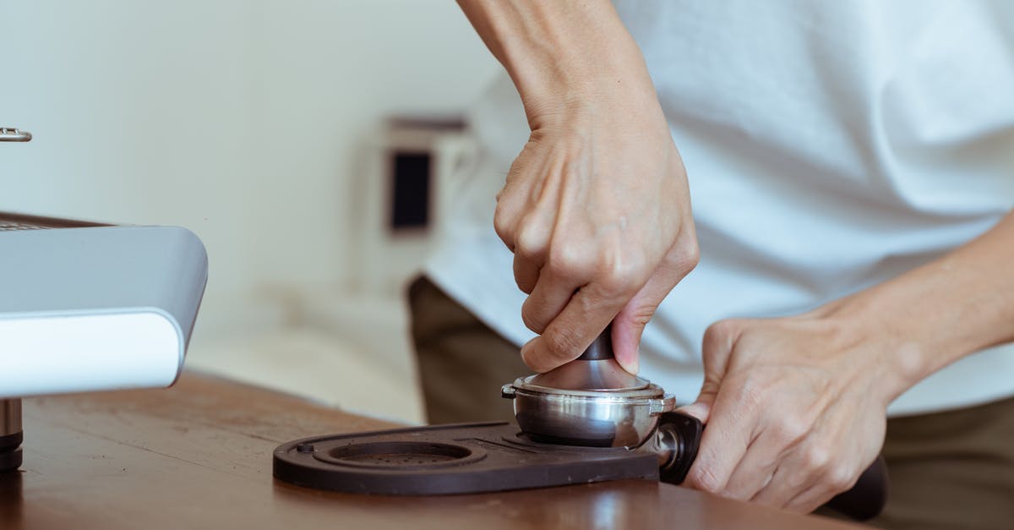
Prompt: whats closer to the camera the spot at 526,424 or the spot at 912,155
Response: The spot at 526,424.

Prompt: depth from camera for the black rubber tamping mat at 450,461
Round it.
Response: Roughly 0.77 m.

Prompt: distance from the black rubber tamping mat at 450,461 to the spot at 538,355? Round it.
Response: Roughly 0.09 m.

Prompt: I want to know how far the spot at 538,355 is from the camera. Round it.
Response: Roughly 0.83 m.

Prompt: What's the camera's distance to the spot at 611,221? Round it.
Response: Roughly 0.80 m.

Prompt: Estimate the true distance between the spot at 611,221 and the spot at 912,155. Round it.
Response: Roughly 0.40 m.

